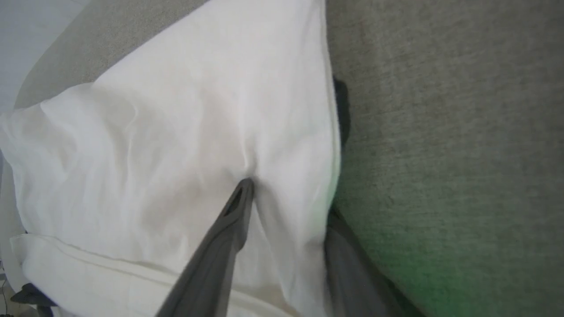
How far into the scene is the white fabric seen at column 154, row 145, counting from the camera in cm? Number only. Answer: 14.4
What's the range from the camera to the spot at column 504, row 240 in cm? Number only. Answer: 6.8
The spot at column 468, row 245 — depth in cm? Number only. Answer: 7.3
Find the depth of the spot at column 470, row 24. Give it in cm. Number only. Answer: 7.6
